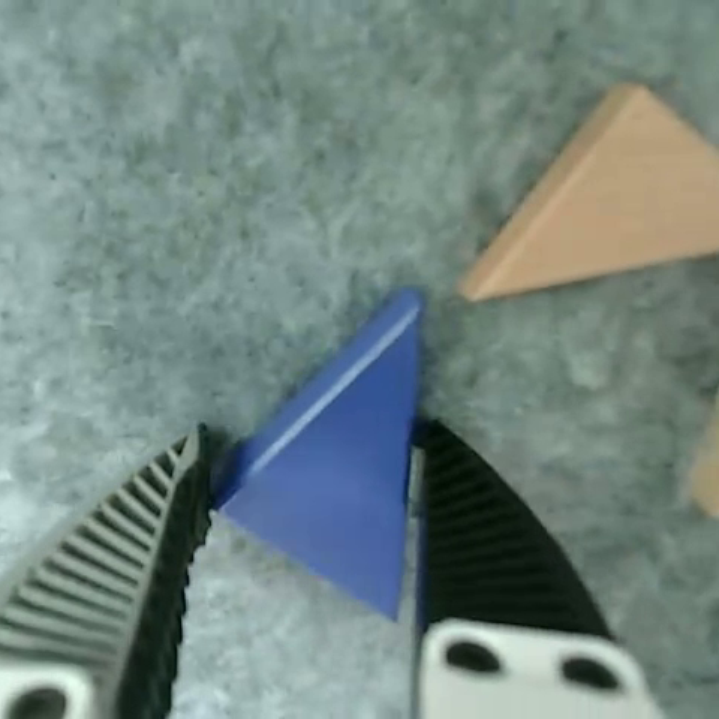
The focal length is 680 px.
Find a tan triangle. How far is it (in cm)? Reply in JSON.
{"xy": [622, 196], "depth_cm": 9.5}
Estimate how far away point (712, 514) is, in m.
0.123
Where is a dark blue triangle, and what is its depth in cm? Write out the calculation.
Location: (331, 480)
Edges: (243, 443), (410, 455)
Apparent size = √((410 - 243)² + (455 - 443)²) = 167 px
Real size ≈ 2.9 cm
Distance = focal length × real size / apparent size = 680 × 2.9 / 167 = 11.8 cm
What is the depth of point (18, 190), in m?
0.105
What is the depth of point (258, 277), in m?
0.109
